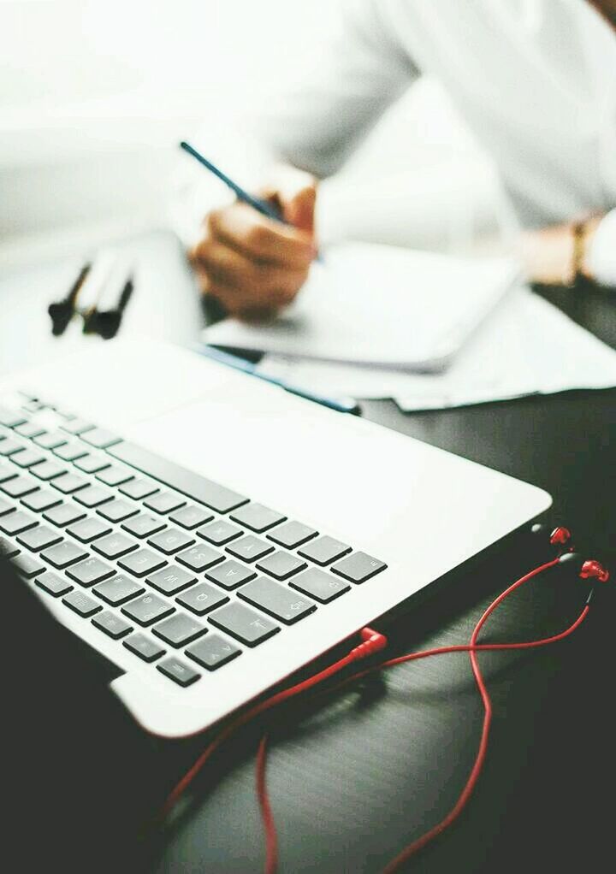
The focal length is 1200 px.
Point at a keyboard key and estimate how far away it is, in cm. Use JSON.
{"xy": [179, 478], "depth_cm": 60.9}
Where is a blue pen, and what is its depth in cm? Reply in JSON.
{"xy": [276, 381], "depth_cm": 72.3}
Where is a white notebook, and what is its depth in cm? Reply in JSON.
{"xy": [380, 309], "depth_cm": 81.7}
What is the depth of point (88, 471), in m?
0.619
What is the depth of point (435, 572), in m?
0.551
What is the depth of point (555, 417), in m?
0.692
